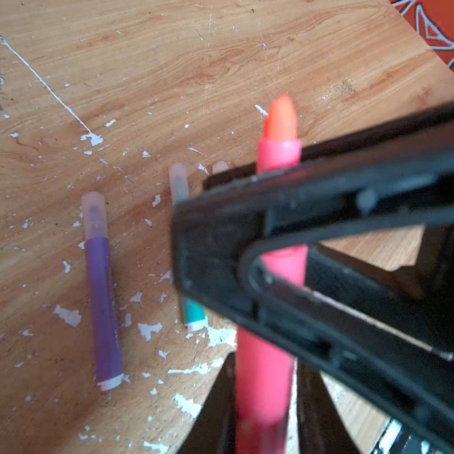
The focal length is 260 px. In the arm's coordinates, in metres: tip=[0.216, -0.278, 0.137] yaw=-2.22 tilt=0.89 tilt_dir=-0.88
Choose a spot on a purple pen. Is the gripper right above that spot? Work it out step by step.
Purple pen: pixel (103, 306)
Where the gripper would land: (218, 348)
Error right in the image: about -0.084 m
Error up in the image: about 0.027 m
Image right, in the arm's axes = (cos(yaw), sin(yaw)) = (cos(-2.22), sin(-2.22)) = (-0.605, -0.797)
Image up, in the arm's axes = (-sin(yaw), cos(yaw)) = (0.797, -0.605)
Move = error right * image right + error up * image up = -0.084 * (-0.605, -0.797) + 0.027 * (0.797, -0.605) = (0.072, 0.051) m
Target = tip + move = (0.216, -0.278) + (0.072, 0.051) = (0.288, -0.227) m
Distance to move = sqrt(0.072^2 + 0.051^2) = 0.088 m
Lined up (within 0.02 m)? 0.088 >= 0.02, so no
